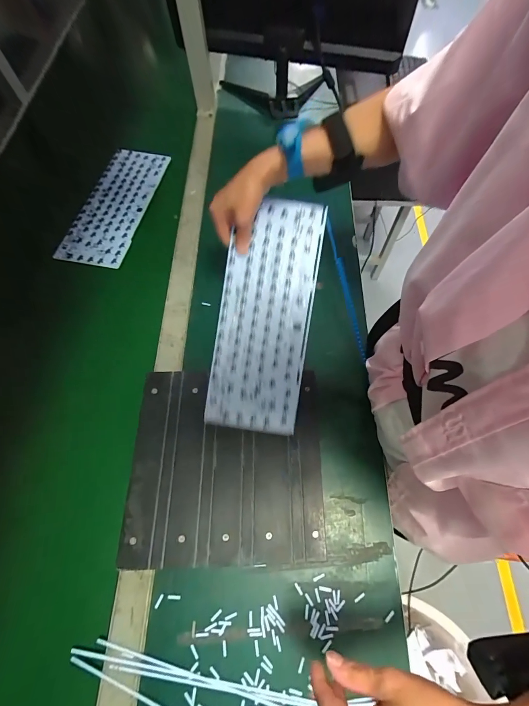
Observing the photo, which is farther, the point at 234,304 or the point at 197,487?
the point at 234,304

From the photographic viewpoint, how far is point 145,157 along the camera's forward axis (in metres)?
0.709

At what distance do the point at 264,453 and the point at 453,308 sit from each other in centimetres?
30.3

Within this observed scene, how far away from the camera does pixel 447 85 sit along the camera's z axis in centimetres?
24.0

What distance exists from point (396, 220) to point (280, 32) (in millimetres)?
711

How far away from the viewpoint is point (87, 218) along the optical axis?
63.5cm

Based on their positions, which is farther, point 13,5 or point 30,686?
point 13,5

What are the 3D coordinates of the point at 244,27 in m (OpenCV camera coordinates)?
(-0.037, -0.702, 0.698)

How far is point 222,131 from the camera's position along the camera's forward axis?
73.3 centimetres

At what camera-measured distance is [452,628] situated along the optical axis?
52.0 cm

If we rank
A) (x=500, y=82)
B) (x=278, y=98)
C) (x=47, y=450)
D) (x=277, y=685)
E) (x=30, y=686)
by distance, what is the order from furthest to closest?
(x=278, y=98) > (x=47, y=450) > (x=30, y=686) > (x=277, y=685) > (x=500, y=82)

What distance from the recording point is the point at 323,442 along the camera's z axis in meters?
0.420

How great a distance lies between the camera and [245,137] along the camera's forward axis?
72.2cm

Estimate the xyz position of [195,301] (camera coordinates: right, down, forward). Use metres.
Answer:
(-0.111, -0.084, 0.531)

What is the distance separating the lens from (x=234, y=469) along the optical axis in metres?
0.399

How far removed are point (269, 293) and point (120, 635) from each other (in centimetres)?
44.3

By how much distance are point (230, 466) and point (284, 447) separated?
0.076m

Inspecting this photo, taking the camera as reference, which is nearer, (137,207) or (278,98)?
(137,207)

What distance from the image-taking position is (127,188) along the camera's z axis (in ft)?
2.202

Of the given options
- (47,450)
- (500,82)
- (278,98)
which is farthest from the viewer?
(278,98)

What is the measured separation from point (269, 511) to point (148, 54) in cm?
229.0

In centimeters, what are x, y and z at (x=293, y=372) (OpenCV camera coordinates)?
(4.4, 2.9, 41.9)

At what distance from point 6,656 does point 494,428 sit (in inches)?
29.37
